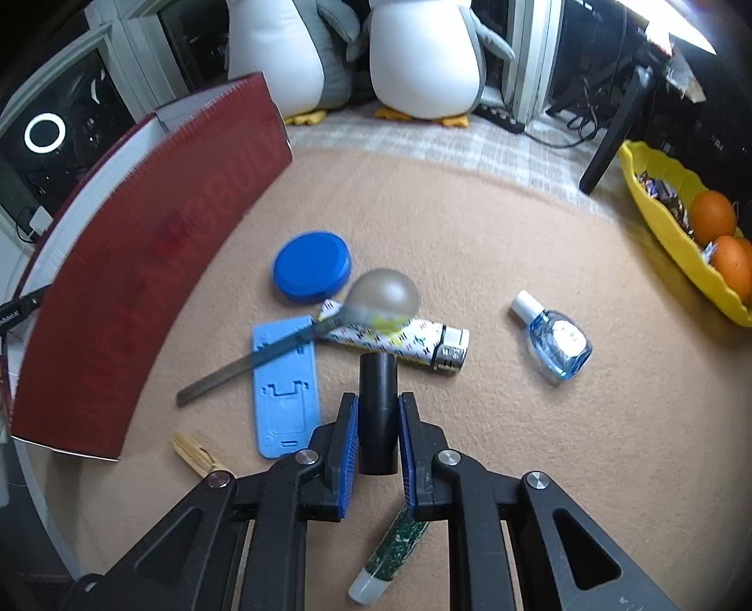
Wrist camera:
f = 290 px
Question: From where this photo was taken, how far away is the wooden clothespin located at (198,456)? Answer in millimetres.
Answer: approx. 127 mm

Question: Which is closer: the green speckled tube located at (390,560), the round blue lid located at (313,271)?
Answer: the green speckled tube

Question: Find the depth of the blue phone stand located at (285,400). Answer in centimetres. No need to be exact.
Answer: approx. 14 cm

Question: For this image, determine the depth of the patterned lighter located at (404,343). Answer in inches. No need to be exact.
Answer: approx. 6 in

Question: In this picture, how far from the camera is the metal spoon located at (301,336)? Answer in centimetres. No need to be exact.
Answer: approx. 15 cm

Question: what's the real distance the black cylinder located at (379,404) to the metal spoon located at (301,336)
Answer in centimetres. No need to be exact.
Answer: approx. 6 cm

